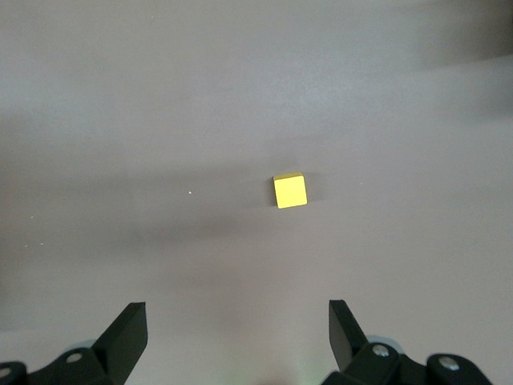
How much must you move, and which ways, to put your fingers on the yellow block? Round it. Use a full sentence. Measured from the fingertips in the gripper frame, the yellow block lies 7 cm to the right, 3 cm up and 36 cm forward.
